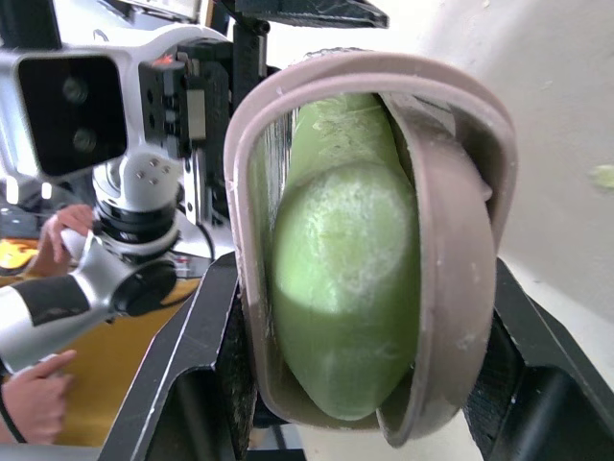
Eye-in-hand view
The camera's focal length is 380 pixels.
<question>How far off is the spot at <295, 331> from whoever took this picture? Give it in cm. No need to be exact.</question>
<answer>6 centimetres</answer>
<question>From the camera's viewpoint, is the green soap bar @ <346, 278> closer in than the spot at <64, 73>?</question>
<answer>Yes</answer>
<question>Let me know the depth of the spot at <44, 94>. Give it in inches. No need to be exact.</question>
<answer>5 inches</answer>
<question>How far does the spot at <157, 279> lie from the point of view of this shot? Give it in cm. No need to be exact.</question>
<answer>34 centimetres</answer>
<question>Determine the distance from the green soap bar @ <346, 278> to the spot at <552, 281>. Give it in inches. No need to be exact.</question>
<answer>4 inches</answer>
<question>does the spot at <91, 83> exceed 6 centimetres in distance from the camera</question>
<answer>Yes</answer>
